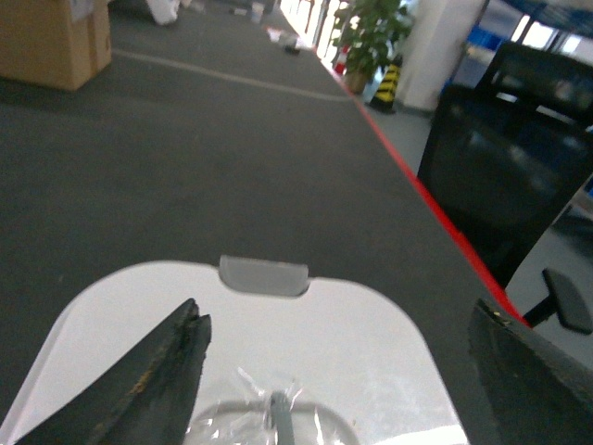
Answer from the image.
> What is the Euclidean distance between the handle at column 277, row 413 and the spot at pixel column 455, row 98 in mm?
My estimate is 1239mm.
> Between the spot at pixel column 344, row 146 and the spot at pixel column 374, row 317, what's the distance in mm?
Close to 753mm.
> The handle at column 277, row 413 and the spot at pixel column 374, row 317: which of them is farther from the lens?
The spot at pixel column 374, row 317, by depth.
> How much distance separates the camera from the spot at pixel column 292, row 345 in mm?
That's 239mm.
> Check which of the spot at pixel column 209, row 117 and the spot at pixel column 376, row 311 is farther from the camera.
I'd go with the spot at pixel column 209, row 117.
> Which is nearer to the camera, would you say: the spot at pixel column 31, row 402 or the spot at pixel column 455, row 98?
It's the spot at pixel column 31, row 402.
> Report the depth value at the spot at pixel column 344, row 146. Use mm.
975mm or so.
> how far the spot at pixel column 31, row 402 from the spot at pixel column 376, row 311
Use mm.
Approximately 215mm.
